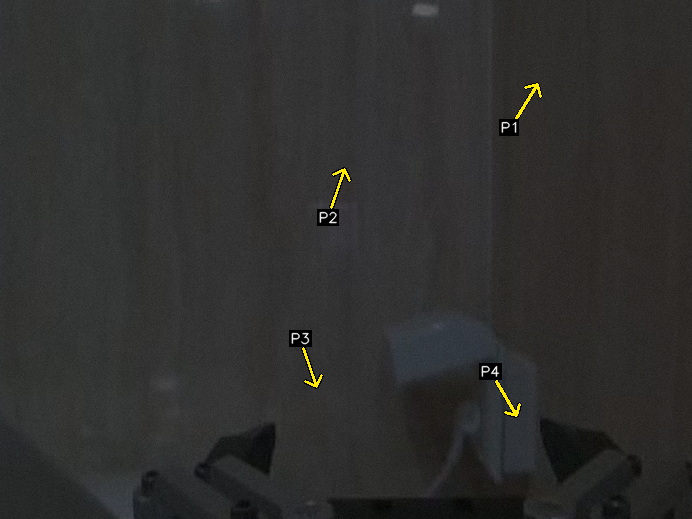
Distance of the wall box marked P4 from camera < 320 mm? No.
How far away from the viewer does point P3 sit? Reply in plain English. I'd estimate 580 mm.
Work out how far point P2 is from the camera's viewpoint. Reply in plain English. Roughly 606 mm from the viewpoint.
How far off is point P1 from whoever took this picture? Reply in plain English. Around 529 mm.
